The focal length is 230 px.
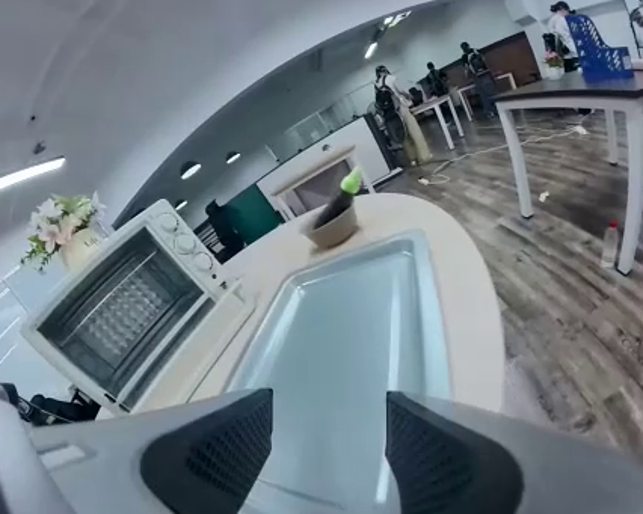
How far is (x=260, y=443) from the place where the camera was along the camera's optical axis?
73 mm

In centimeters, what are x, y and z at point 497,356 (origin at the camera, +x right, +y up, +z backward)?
(11.1, -6.1, -11.3)

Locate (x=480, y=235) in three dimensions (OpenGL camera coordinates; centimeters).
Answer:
(99.2, 15.0, -125.0)

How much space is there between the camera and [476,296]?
0.158 meters

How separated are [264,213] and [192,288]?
284.9 centimetres

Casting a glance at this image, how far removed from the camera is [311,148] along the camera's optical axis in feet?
9.874

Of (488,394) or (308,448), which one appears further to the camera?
(308,448)

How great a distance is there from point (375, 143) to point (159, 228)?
10.349 feet

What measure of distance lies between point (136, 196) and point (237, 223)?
208.9 cm

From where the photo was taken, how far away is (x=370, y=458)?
10.5cm

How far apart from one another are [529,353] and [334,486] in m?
0.911

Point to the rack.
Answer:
(115,288)

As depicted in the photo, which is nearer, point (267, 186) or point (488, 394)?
point (488, 394)

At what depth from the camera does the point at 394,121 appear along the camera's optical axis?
292.3 cm

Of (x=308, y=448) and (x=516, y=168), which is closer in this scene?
(x=308, y=448)

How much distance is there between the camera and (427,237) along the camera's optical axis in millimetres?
266

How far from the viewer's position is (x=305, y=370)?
0.200m

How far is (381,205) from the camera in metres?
0.442
